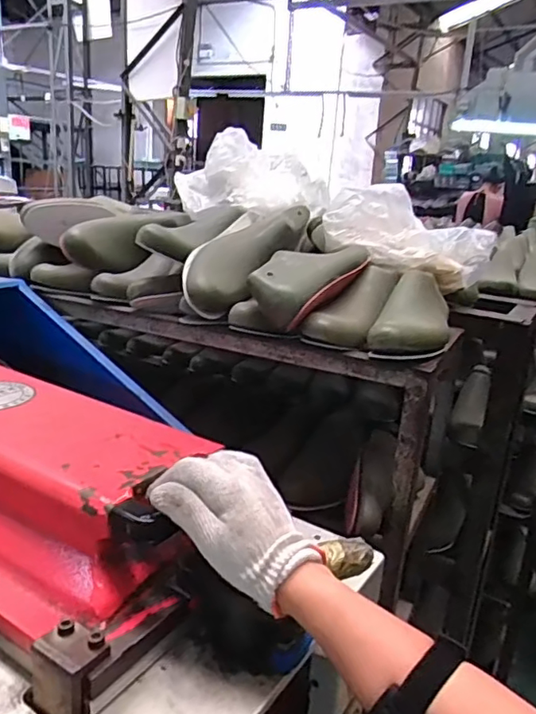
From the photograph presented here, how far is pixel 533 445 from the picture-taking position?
137.1cm

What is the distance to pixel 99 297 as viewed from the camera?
86.0cm

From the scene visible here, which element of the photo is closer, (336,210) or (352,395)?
(336,210)

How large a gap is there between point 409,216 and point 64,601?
0.788 metres

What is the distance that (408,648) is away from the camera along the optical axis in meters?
0.398

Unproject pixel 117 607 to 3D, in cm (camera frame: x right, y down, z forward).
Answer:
(-12.4, 20.6, 47.2)

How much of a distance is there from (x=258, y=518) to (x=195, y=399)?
0.696 meters

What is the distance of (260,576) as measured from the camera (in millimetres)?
441

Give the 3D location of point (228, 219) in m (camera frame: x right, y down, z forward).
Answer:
(-0.063, -0.220, 0.922)

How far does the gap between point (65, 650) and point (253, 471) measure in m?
0.201

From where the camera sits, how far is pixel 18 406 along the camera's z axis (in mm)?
640

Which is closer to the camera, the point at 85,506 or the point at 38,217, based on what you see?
the point at 85,506

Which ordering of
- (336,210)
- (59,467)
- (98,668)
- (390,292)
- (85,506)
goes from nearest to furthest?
1. (98,668)
2. (85,506)
3. (59,467)
4. (390,292)
5. (336,210)

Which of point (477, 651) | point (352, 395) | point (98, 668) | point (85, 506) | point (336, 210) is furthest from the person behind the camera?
point (477, 651)

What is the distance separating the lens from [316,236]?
100.8 cm

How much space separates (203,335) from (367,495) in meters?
0.308

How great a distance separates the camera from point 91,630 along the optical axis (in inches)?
17.79

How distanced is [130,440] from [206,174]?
58.0cm

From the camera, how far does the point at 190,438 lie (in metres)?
0.585

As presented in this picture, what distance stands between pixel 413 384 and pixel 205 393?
0.529m

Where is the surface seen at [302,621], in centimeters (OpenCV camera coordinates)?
(2.6, 19.9, 43.3)

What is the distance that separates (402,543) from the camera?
2.429ft

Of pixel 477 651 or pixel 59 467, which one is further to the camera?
pixel 477 651
